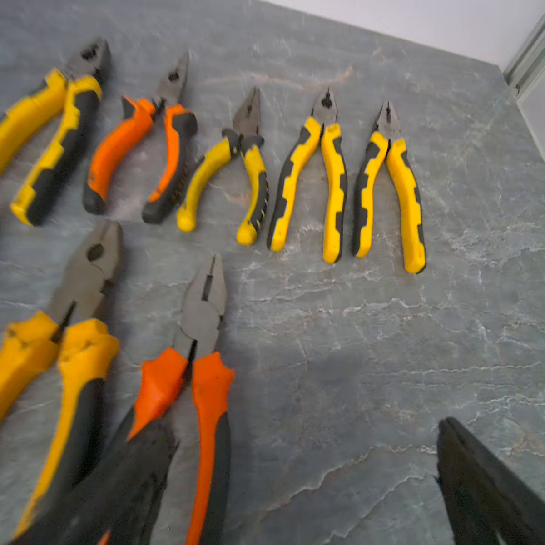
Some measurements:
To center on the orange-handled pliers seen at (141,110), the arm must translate left.
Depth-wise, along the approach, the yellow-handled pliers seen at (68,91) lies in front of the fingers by 19.9 cm.
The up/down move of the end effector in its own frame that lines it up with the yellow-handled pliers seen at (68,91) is 9.4 cm up.
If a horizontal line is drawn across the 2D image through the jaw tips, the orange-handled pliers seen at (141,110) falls above it.
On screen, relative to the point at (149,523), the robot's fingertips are higher.
